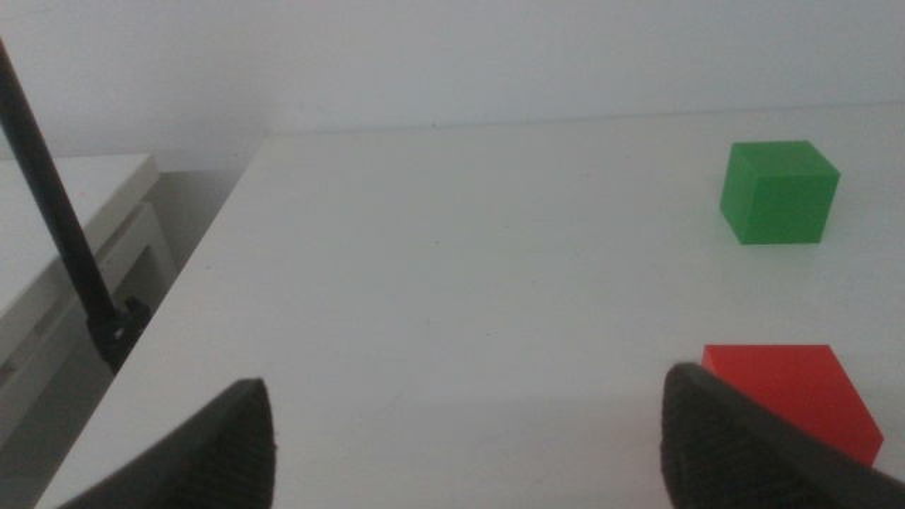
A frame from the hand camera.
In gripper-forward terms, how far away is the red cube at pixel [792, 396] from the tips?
11.9 cm
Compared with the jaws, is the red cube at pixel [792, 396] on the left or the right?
right
